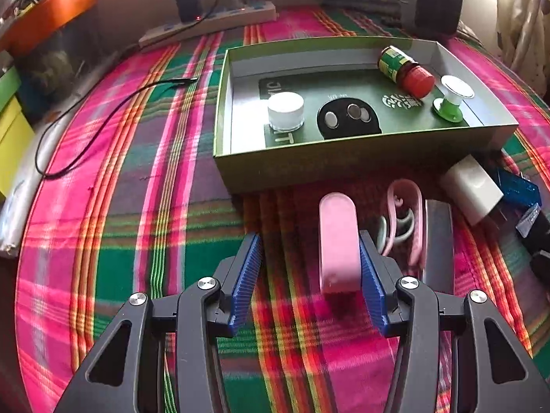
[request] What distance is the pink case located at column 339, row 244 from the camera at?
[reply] It's 10 cm away.
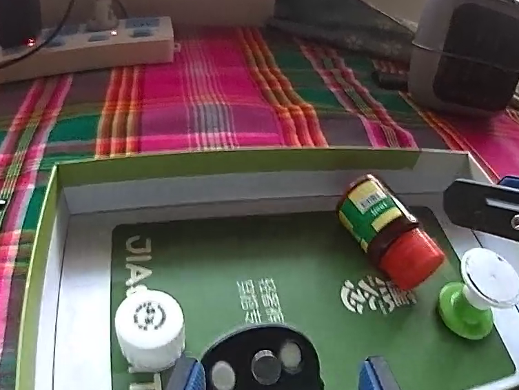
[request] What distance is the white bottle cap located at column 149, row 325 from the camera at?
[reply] It's 15 cm away.
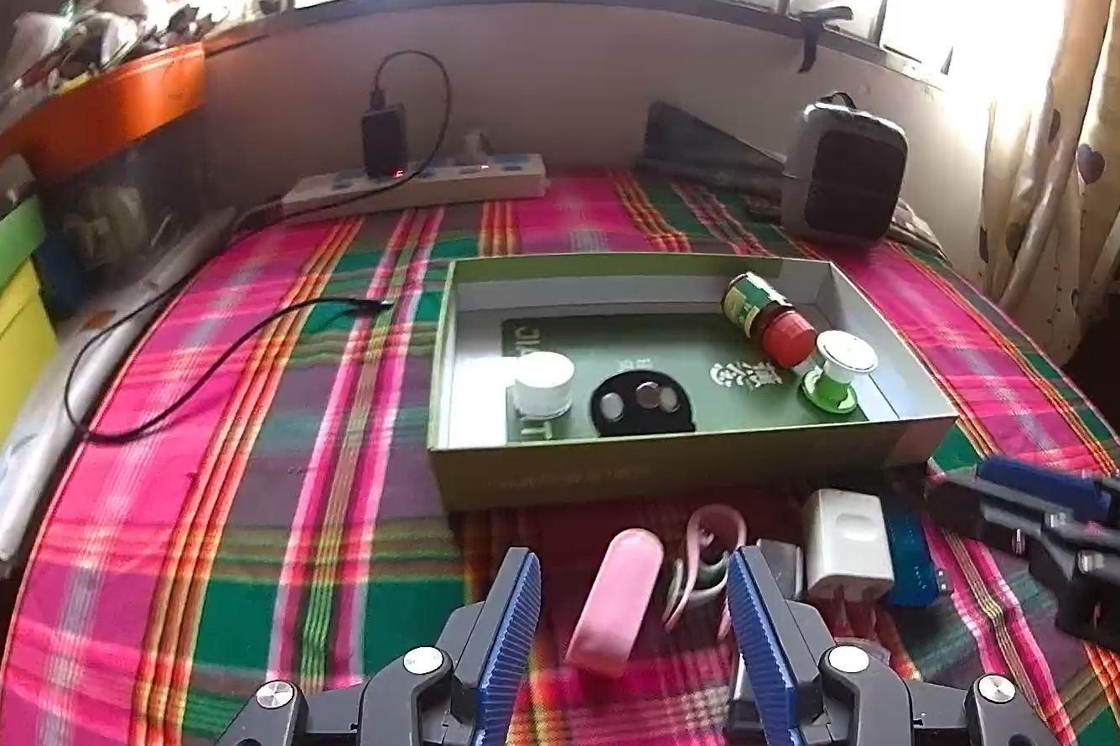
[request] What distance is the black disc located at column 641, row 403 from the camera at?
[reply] It's 21 cm away.
